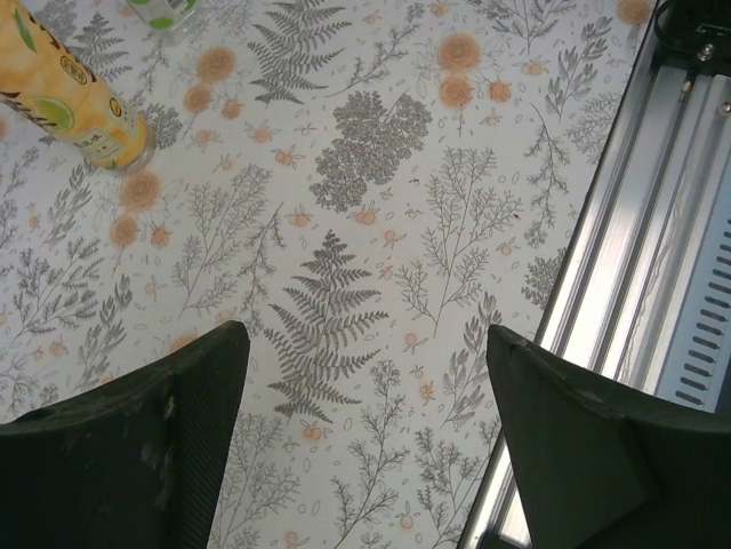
Query: Which way is the aluminium rail at (640,252) from the gripper, left or right?
Result: right
Query: Distance the end effector must still advance to draw even with the aluminium rail at (640,252)?
Result: 6.4 inches
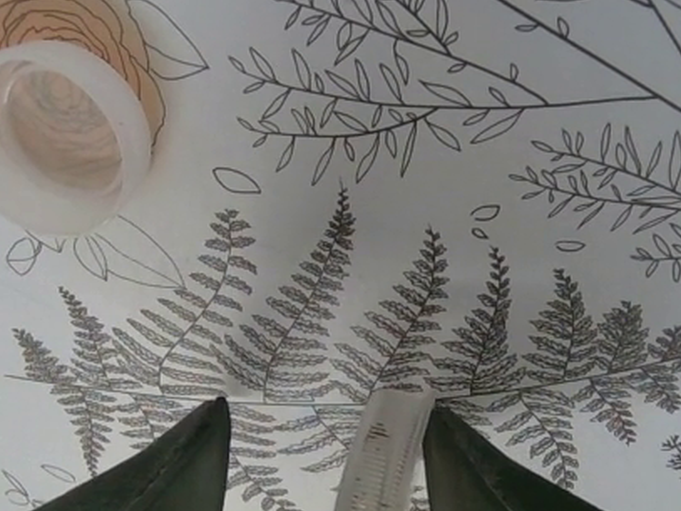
Query: Which way is the cap at (380,486) from the gripper, left or right?
Result: right
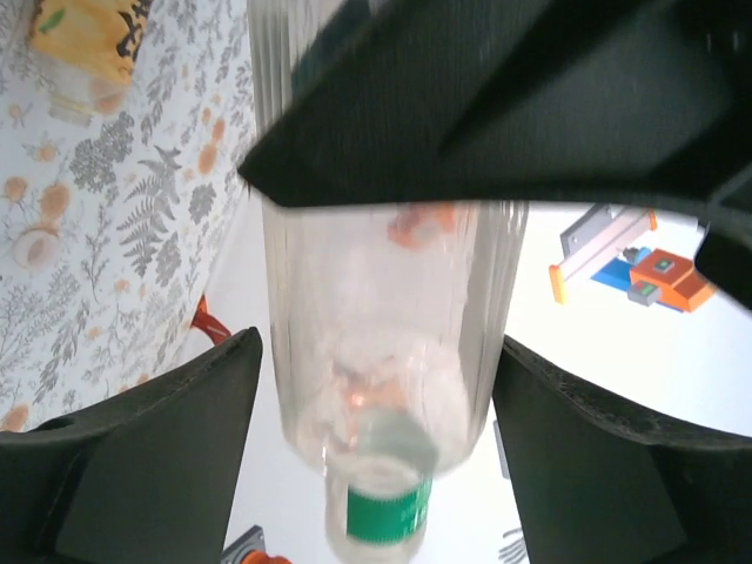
Query: Which way is the amber-yellow bottle at (87,47) from the gripper, left or right?
Result: left
